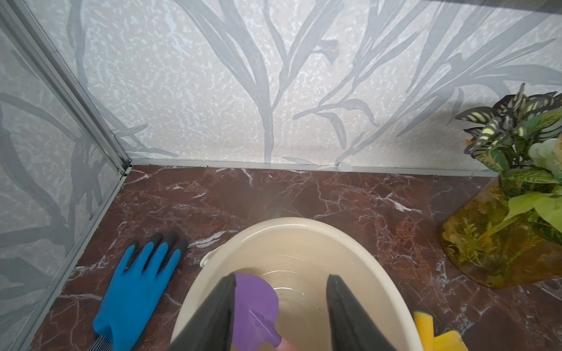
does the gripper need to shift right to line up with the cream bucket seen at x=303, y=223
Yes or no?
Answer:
yes
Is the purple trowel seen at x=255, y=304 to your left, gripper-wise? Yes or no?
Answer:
yes
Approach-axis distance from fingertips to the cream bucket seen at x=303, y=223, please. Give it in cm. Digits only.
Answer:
12
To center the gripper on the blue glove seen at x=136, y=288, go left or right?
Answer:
left
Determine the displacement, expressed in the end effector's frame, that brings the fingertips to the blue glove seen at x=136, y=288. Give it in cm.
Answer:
left: 23, down: 20, forward: 14
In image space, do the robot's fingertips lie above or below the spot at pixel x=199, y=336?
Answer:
above
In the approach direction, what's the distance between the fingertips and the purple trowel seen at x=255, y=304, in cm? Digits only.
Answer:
9
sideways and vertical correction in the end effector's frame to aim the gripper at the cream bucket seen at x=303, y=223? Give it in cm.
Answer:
right: 3, down: 7
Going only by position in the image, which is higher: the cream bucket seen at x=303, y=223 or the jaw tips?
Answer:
the cream bucket seen at x=303, y=223
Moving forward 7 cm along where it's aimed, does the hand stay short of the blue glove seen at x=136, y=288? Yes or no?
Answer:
yes
